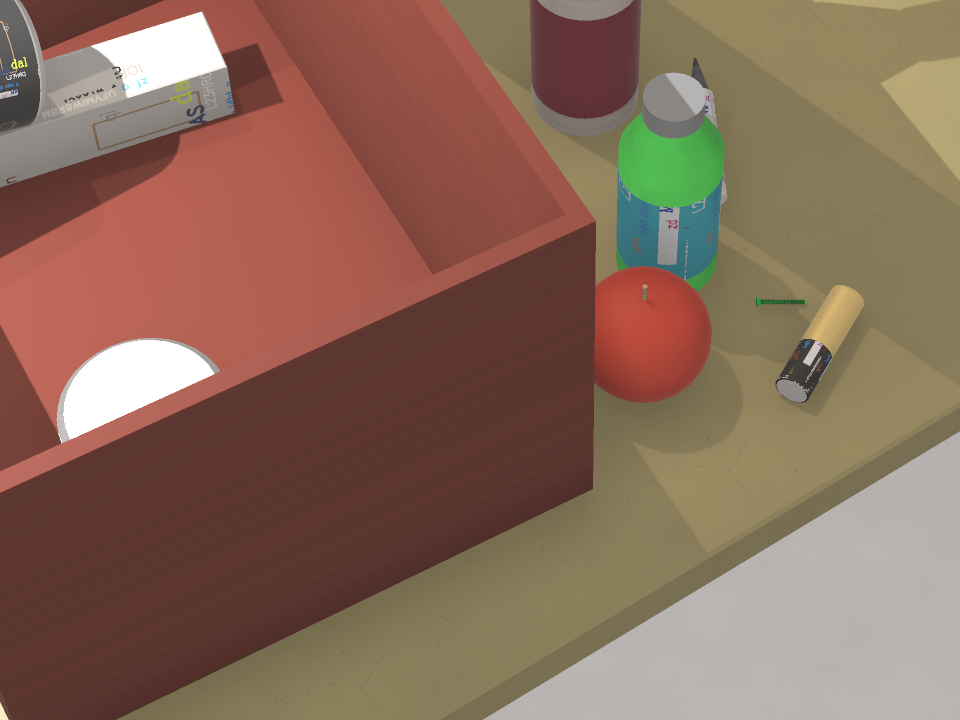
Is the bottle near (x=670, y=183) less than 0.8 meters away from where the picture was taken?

No

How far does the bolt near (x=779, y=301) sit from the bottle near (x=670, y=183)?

0.11 meters

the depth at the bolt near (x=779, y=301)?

1.36 meters

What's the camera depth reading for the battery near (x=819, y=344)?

1.33 meters

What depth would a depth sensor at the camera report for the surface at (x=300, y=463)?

1.15 meters

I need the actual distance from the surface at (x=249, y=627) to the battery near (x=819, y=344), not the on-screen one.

0.32 meters

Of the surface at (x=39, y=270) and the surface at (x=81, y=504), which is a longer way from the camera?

The surface at (x=39, y=270)

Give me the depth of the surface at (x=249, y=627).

1.24 meters

